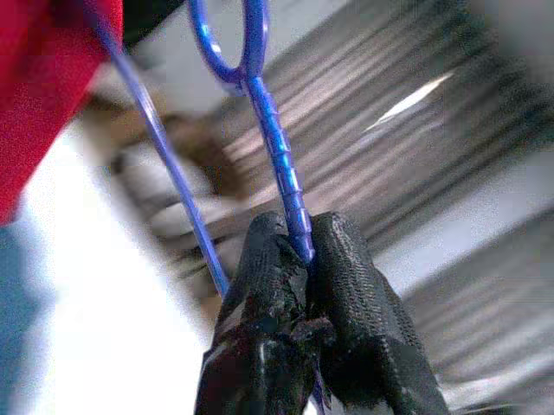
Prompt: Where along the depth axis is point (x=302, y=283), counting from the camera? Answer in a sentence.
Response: That's 6.9 cm.

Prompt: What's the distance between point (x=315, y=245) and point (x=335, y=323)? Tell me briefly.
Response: 2.0 cm

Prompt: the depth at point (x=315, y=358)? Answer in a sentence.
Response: Point (x=315, y=358) sits about 6.3 cm away.

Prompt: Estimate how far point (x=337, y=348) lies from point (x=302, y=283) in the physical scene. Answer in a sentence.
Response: The distance is about 1.4 cm.

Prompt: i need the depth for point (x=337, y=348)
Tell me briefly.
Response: Estimated at 5.9 cm.

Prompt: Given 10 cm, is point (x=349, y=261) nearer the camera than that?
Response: yes

